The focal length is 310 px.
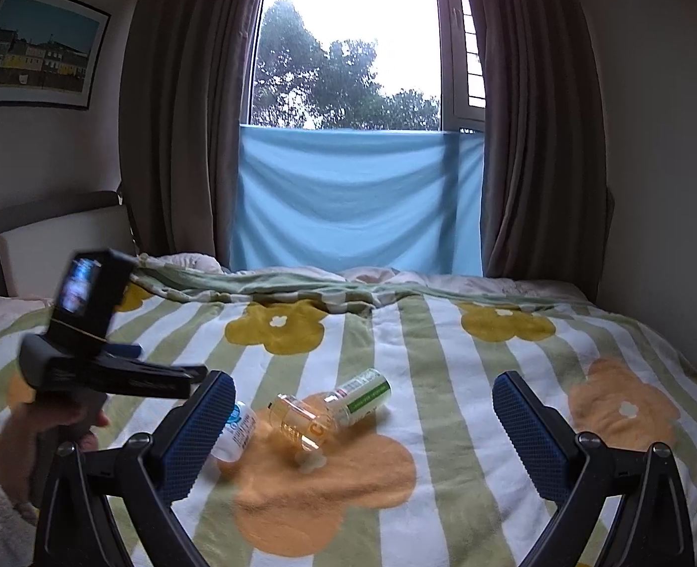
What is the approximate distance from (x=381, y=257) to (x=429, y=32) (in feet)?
3.633

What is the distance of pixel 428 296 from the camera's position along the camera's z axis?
2.691 feet

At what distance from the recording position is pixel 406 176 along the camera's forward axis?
120.4 cm

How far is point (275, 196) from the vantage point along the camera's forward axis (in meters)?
1.250

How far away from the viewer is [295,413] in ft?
1.290

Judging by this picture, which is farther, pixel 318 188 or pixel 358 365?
pixel 318 188

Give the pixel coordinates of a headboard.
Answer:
(46, 213)

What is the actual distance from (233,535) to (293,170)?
123.5cm

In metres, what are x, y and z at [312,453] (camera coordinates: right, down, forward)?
(-0.052, 0.238, 0.382)

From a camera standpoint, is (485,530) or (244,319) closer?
(485,530)

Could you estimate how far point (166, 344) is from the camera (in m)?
0.604

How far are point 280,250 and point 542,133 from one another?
1198 mm

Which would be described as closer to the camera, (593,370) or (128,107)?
(593,370)

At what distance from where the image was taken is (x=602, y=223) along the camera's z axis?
927 millimetres

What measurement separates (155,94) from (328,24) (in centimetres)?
82.7

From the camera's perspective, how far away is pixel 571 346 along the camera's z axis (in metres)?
0.520

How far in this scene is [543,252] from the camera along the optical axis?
1.066m

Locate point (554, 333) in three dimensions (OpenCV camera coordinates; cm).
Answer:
(47.8, 11.5, 59.1)

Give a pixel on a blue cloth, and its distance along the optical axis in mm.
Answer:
(356, 195), 1233 mm
